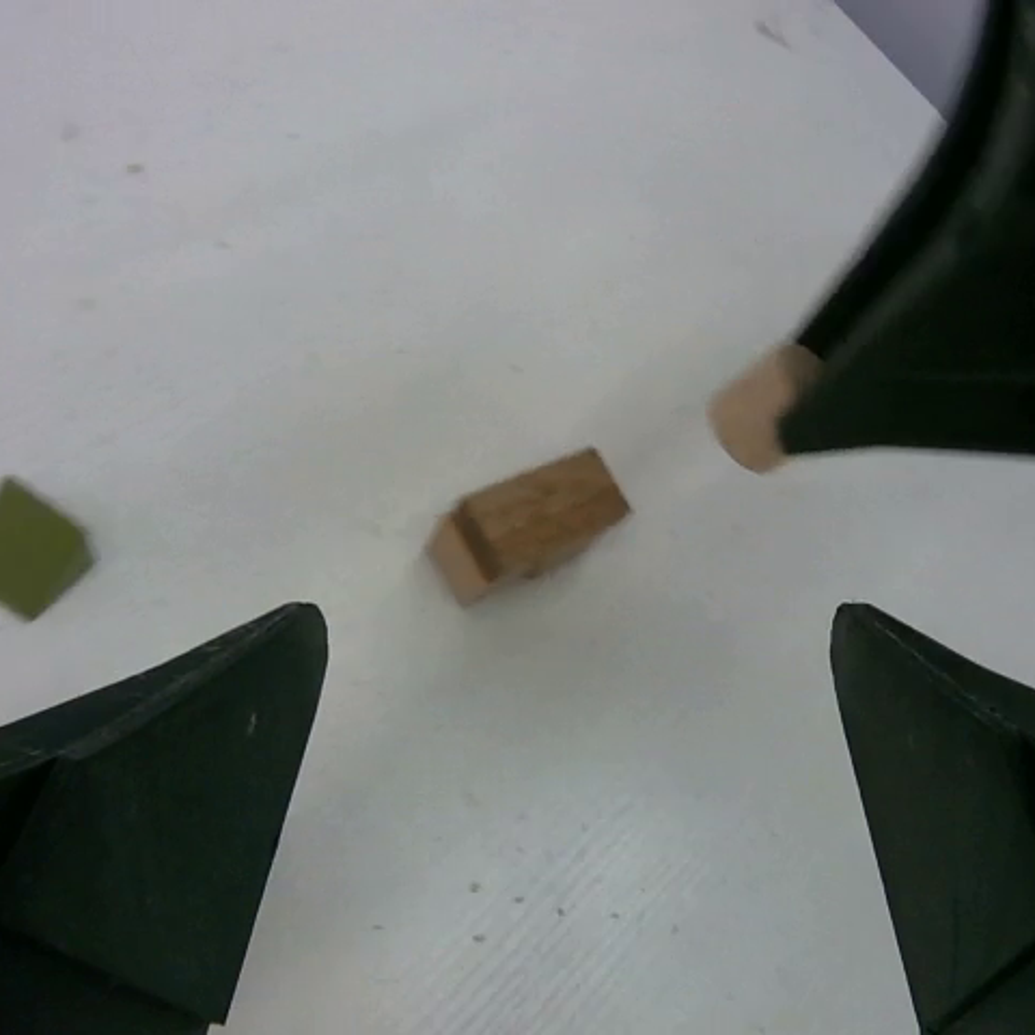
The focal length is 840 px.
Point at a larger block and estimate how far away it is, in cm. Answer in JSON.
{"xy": [537, 518], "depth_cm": 30.7}
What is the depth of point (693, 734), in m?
0.35
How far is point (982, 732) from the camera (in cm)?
9.0
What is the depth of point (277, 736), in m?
0.13
